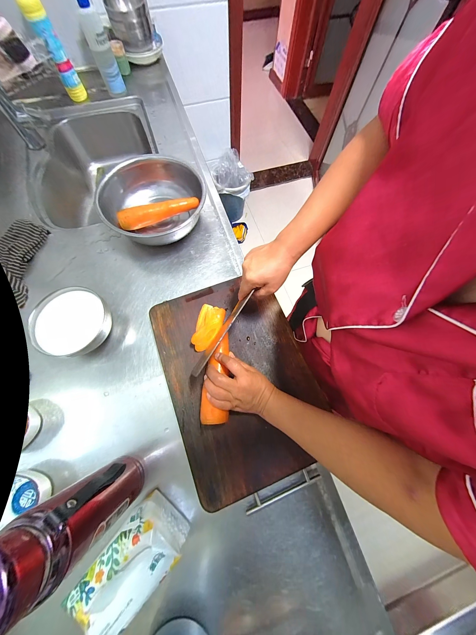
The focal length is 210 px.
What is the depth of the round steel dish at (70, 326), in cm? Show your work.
Endpoints: (28, 322), (112, 322)
Actual span ≈ 17.9 cm
Span in pixels = 112 − 28 = 84 px
Distance from the camera = focal length × actual span / span in pixels = 210 × 17.9 / 84 = 44.7 cm
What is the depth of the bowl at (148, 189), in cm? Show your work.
Endpoints: (95, 199), (205, 199)
Actual span ≈ 28.3 cm
Span in pixels = 205 − 95 = 110 px
Distance from the camera = focal length × actual span / span in pixels = 210 × 28.3 / 110 = 54.0 cm
